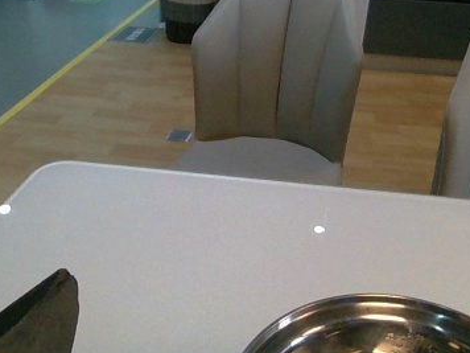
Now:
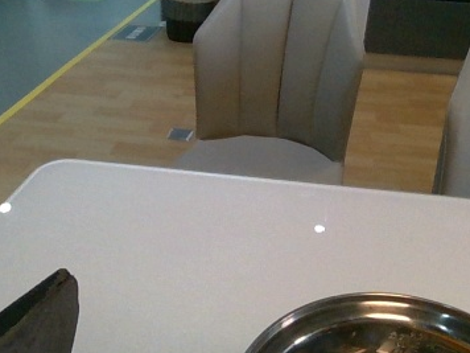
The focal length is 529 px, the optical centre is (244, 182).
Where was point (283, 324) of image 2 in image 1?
[280, 325]
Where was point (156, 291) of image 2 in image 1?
[154, 292]
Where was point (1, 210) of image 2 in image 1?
[1, 212]
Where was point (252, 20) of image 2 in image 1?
[251, 21]
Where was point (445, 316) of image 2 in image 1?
[441, 317]
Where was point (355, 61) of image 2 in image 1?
[354, 62]
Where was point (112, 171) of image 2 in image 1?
[111, 172]
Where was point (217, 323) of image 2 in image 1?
[215, 324]
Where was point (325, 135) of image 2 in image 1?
[324, 136]
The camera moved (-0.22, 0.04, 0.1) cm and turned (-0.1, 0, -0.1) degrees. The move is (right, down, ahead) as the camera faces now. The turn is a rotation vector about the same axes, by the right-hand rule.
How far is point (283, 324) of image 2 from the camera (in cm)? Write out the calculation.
In image 1: (280, 325)
Lens distortion: small
With the camera's turn undone = (280, 325) rotated by (0.1, 0, 0.1) degrees = (280, 324)
Shift in x = 280 - 283 = -3 px, too small to triangulate
Depth ~ 37.6 cm
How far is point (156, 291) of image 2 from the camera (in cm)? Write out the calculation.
In image 1: (154, 292)
Lens distortion: small
With the camera's turn undone = (154, 292) rotated by (0.1, 0, 0.1) degrees = (154, 291)
Shift in x = 154 - 156 = -2 px, too small to triangulate
Depth ~ 61.1 cm
